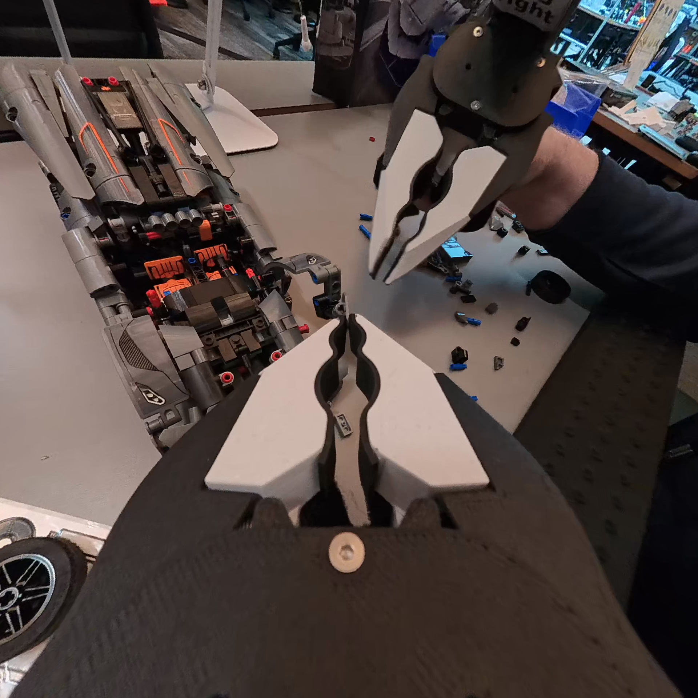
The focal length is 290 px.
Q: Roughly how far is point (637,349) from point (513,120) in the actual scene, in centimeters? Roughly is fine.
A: ~28cm
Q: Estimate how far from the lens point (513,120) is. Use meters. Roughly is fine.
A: ~0.17m
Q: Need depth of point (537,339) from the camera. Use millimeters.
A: ~309mm
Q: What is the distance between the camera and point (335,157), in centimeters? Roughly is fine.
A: ~41cm
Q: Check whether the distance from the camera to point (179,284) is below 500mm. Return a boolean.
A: true
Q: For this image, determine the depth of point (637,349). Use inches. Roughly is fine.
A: ~12in
